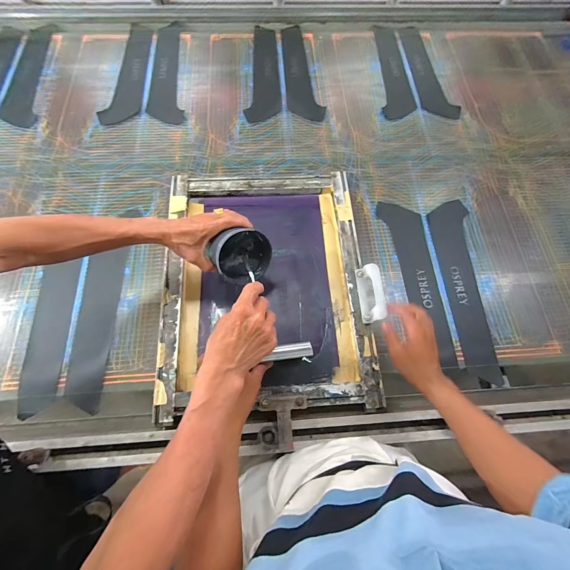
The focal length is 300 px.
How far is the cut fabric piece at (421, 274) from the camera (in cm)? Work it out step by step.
Edges: (394, 204), (456, 367)
Actual size ≈ 40.0 cm
Size in pixels = √((456 − 394)² + (367 − 204)²) = 174 px
Distance = focal length × actual size / size in pixels = 300 × 40.0 / 174 = 69.0 cm
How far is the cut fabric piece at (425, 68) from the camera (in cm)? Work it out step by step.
Edges: (400, 29), (450, 119)
Actual size ≈ 32.2 cm
Size in pixels = √((450 − 400)² + (119 − 29)²) = 103 px
Distance = focal length × actual size / size in pixels = 300 × 32.2 / 103 = 93.8 cm
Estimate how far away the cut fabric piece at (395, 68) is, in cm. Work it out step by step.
Edges: (390, 28), (398, 120)
Actual size ≈ 28.5 cm
Size in pixels = √((398 − 390)² + (120 − 28)²) = 92 px
Distance = focal length × actual size / size in pixels = 300 × 28.5 / 92 = 92.9 cm
